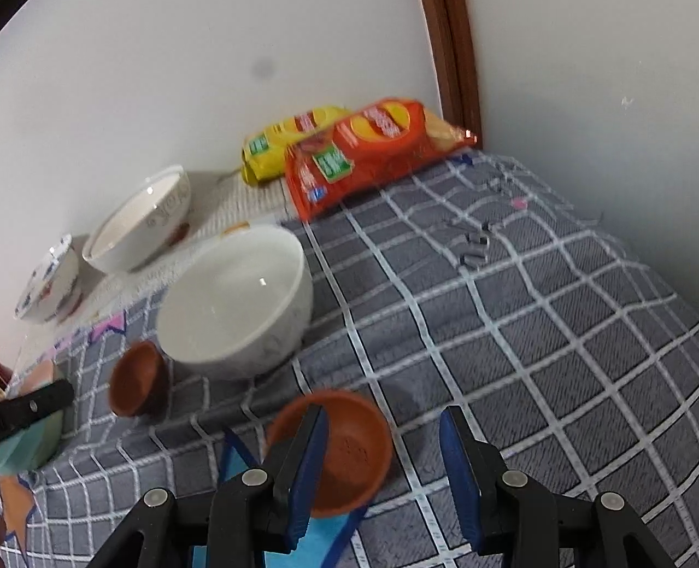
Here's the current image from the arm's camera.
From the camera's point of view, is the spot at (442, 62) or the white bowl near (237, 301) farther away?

The spot at (442, 62)

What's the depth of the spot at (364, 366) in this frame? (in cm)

Roughly 21.1 centimetres

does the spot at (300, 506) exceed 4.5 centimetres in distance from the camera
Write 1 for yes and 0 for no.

1

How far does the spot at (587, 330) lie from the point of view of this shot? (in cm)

Roughly 17.7 centimetres

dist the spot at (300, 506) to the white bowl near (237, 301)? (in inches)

Roughly 8.5 inches

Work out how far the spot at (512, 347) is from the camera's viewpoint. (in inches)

Roughly 7.6 inches

